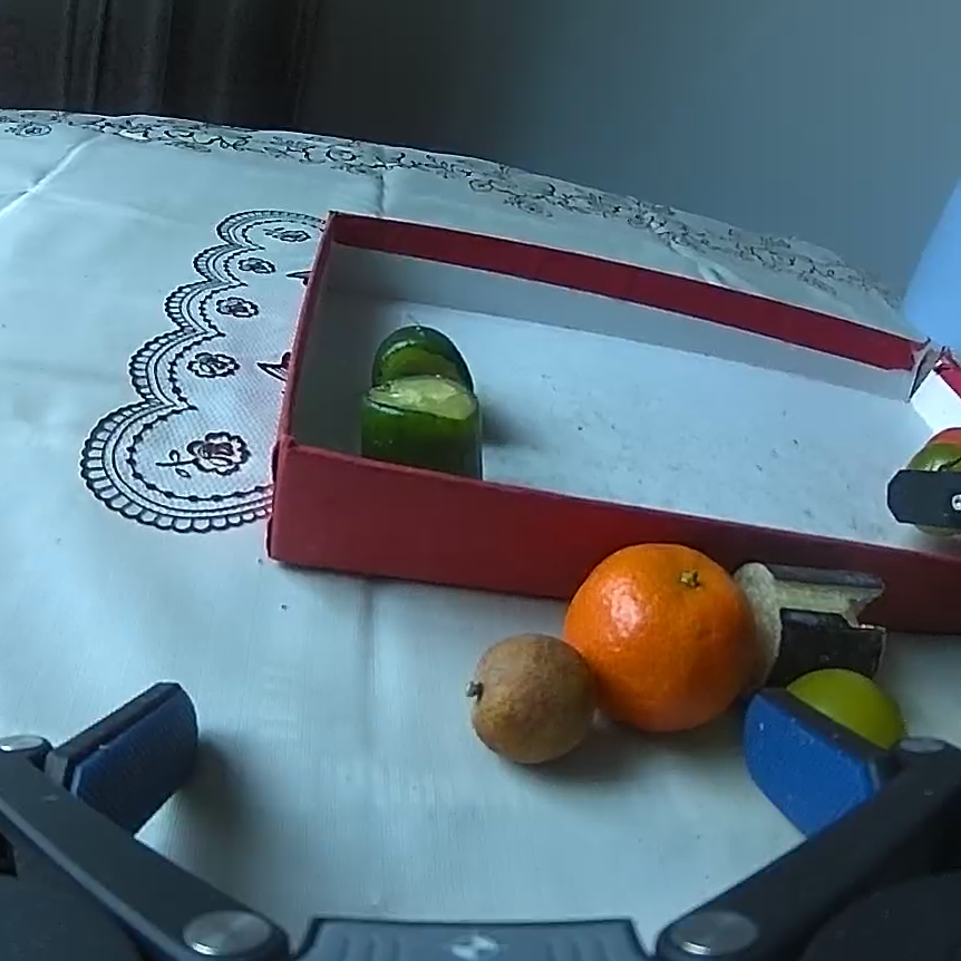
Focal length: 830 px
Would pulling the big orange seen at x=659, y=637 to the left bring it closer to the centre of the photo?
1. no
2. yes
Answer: 2.
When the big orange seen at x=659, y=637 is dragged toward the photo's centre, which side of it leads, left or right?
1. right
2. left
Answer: 2.
